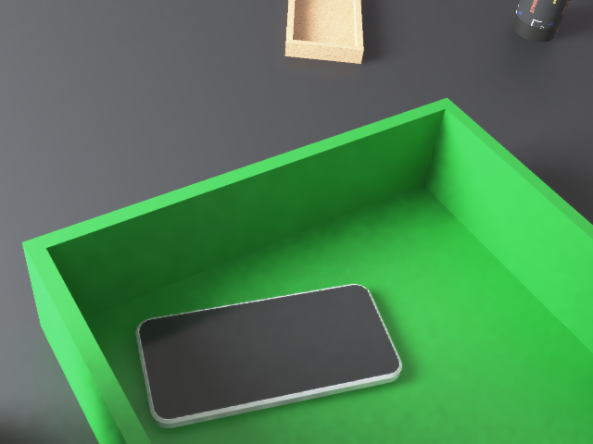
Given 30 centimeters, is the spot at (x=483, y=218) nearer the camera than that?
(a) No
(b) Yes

a

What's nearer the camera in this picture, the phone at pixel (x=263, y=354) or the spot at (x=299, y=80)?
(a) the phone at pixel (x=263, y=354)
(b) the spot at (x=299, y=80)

a

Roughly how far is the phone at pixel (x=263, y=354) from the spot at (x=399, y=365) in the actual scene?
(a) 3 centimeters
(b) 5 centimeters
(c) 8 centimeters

c

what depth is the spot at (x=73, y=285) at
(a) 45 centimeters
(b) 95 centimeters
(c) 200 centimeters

a

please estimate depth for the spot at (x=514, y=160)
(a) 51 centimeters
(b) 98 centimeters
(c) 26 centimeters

a

